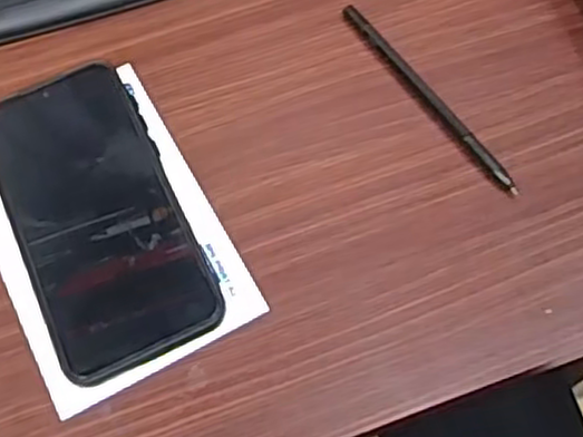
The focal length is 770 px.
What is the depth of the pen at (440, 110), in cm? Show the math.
Edges: (344, 8), (516, 194)
Physical size parallel to the image plane ~ 13.4 cm
Size in the image = sqrt((516 - 344)**2 + (194 - 8)**2) = 253 px
Depth = focal length * physical size / size in the image = 770 * 13.4 / 253 = 40.8 cm
